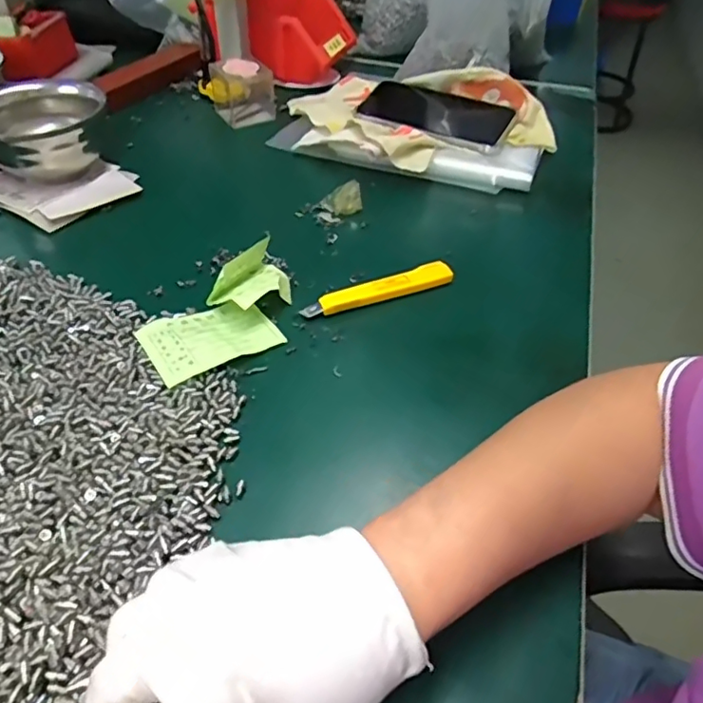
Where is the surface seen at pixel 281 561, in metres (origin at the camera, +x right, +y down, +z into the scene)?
(-0.029, 0.086, 0.234)

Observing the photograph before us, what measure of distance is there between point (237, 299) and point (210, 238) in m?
0.292

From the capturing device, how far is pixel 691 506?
0.276 m

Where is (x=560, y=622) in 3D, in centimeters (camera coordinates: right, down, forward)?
(10.4, 13.5, 28.5)

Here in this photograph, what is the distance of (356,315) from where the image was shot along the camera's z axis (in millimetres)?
440

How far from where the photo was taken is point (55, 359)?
404 millimetres

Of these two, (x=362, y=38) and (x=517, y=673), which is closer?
(x=517, y=673)

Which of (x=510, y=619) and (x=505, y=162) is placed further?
(x=505, y=162)

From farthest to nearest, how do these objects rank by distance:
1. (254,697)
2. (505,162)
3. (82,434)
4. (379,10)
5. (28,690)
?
(379,10) → (505,162) → (82,434) → (28,690) → (254,697)

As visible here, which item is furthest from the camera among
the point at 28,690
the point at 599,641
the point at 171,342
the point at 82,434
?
the point at 599,641

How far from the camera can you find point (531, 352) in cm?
48.6

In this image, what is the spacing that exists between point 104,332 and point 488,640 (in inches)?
12.61

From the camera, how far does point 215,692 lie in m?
0.190

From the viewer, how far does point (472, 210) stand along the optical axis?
1.855ft

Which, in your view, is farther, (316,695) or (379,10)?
(379,10)

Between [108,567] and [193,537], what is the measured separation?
44mm

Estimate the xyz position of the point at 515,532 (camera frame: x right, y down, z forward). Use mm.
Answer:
(72, 79, 250)

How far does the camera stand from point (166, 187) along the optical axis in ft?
2.202

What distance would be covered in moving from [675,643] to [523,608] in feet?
1.363

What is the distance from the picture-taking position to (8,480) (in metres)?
0.331

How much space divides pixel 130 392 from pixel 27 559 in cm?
11.9

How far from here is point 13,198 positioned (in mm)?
543

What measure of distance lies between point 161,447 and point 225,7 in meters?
0.540
